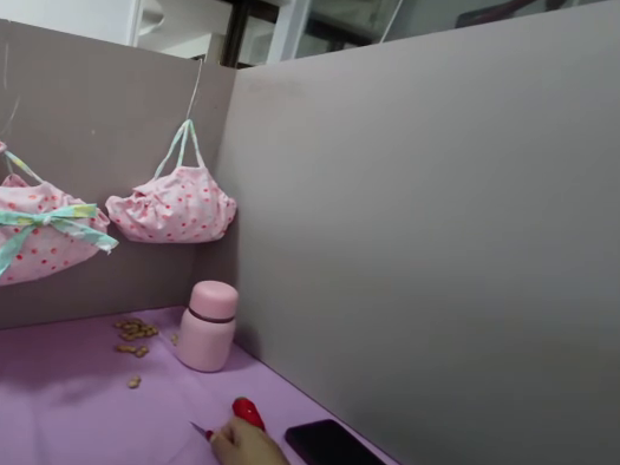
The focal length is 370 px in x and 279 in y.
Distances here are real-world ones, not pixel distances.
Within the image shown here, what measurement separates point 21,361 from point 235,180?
1.636ft

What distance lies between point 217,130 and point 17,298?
0.521m

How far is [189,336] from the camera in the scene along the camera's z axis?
22.28 inches

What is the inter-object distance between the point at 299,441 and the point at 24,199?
49.0 centimetres

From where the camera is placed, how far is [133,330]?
613 millimetres

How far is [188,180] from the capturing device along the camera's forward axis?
1.759 feet

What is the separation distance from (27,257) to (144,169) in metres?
0.286

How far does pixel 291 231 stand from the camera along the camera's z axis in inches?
25.76

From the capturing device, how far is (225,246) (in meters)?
0.681

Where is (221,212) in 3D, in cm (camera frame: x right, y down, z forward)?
(-12.6, -3.9, 60.4)

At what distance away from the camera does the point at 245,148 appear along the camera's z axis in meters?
0.617

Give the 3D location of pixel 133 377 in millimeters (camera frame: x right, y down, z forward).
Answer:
(-228, 276, 505)

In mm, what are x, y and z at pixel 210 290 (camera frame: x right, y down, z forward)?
(-134, 118, 564)

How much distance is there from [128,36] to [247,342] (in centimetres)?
217.6

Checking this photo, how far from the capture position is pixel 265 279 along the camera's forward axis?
2.211ft

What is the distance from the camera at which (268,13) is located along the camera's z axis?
2771mm

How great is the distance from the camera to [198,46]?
15.179ft
